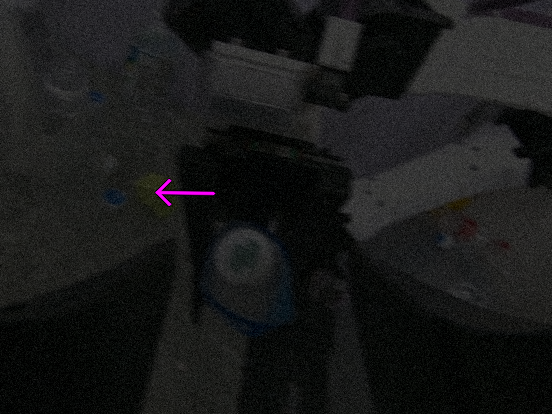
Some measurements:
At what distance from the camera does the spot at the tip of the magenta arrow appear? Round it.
17 inches.
